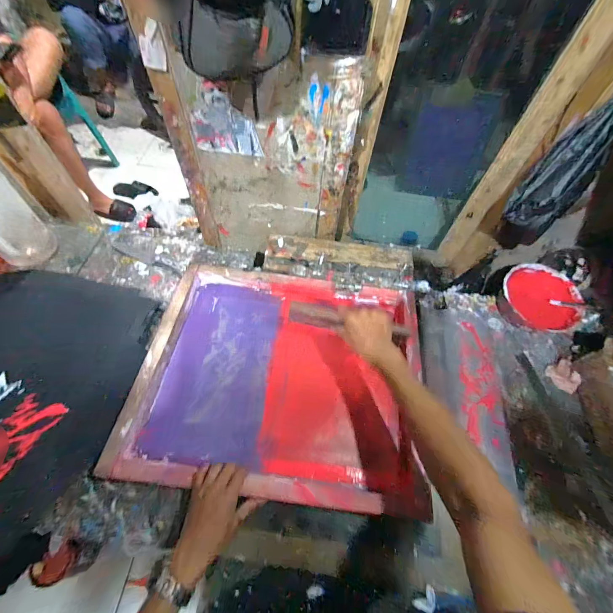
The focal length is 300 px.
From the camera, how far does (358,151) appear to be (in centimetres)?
69.3

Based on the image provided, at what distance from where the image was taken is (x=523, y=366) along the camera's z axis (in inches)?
26.64

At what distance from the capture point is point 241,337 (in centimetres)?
66.9

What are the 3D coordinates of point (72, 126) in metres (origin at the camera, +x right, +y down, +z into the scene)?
(-1.500, -1.157, 1.900)

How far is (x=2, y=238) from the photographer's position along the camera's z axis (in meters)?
0.695

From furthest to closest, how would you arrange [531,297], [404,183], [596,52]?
[404,183] > [531,297] > [596,52]

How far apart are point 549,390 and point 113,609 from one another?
0.901m

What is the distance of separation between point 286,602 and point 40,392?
0.564 metres

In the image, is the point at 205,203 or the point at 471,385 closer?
the point at 471,385

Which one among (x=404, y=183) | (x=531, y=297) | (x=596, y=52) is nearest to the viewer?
(x=596, y=52)

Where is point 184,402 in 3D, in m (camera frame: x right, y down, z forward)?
(-0.244, 0.192, 0.594)

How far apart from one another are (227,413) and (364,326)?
0.322m

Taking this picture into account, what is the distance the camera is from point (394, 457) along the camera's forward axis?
0.562m

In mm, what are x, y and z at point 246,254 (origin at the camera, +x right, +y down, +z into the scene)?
(-164, -141, 806)

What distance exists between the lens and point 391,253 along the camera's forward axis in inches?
33.46

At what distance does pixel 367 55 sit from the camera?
49.0cm

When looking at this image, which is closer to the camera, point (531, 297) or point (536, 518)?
point (536, 518)

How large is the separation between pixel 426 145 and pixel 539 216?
440 mm

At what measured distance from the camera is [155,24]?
0.478m

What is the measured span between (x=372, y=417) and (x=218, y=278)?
0.474m

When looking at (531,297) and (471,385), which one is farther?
(531,297)

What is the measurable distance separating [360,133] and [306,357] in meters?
0.514

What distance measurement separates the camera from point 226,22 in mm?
354
